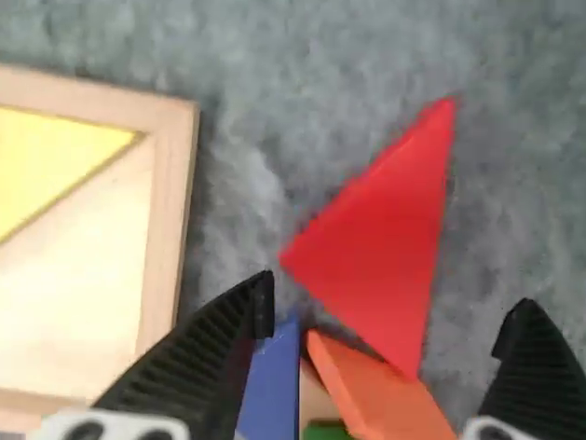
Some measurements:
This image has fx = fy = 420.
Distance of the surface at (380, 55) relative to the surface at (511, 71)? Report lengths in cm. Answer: Around 3.9cm, point to point.
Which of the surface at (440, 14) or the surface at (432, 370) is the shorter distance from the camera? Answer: The surface at (440, 14) is nearer.
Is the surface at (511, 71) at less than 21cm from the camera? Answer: Yes
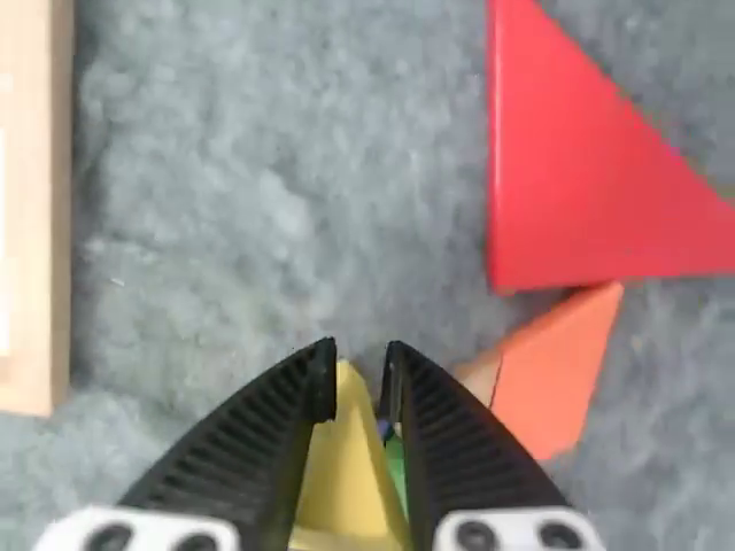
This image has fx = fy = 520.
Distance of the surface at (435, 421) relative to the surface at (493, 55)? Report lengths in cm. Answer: Around 7.6cm, point to point.
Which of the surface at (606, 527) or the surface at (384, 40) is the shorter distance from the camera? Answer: The surface at (384, 40) is nearer.
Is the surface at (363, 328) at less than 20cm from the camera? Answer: Yes
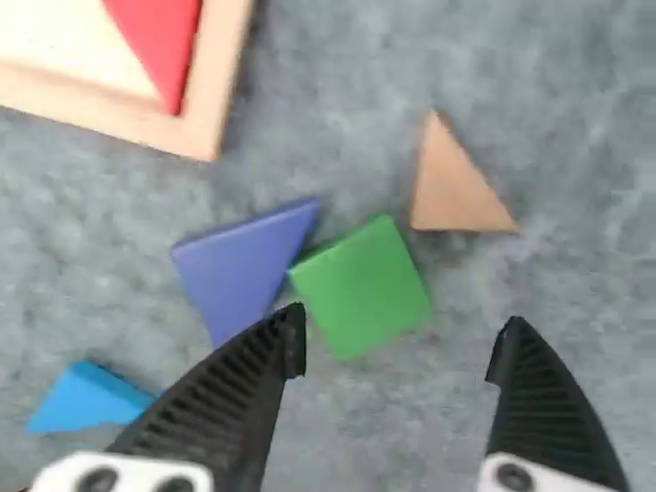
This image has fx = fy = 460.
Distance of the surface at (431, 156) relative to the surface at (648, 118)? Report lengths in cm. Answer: Around 6.5cm, point to point.
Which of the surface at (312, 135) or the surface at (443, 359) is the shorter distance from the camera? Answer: The surface at (312, 135) is nearer.
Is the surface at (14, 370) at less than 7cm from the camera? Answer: No
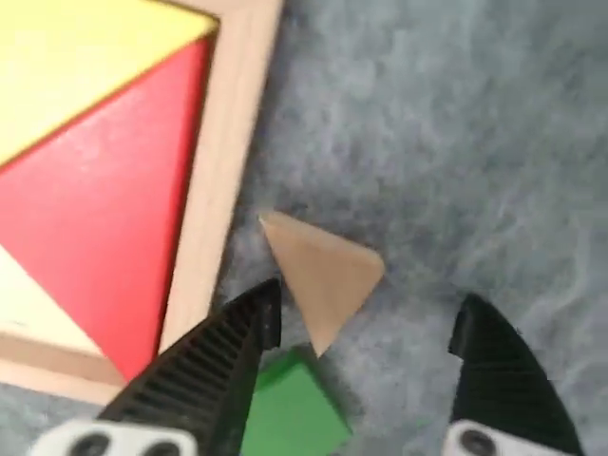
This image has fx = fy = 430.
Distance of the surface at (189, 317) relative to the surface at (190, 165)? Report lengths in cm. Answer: Around 4.1cm, point to point.
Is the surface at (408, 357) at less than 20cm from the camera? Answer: Yes
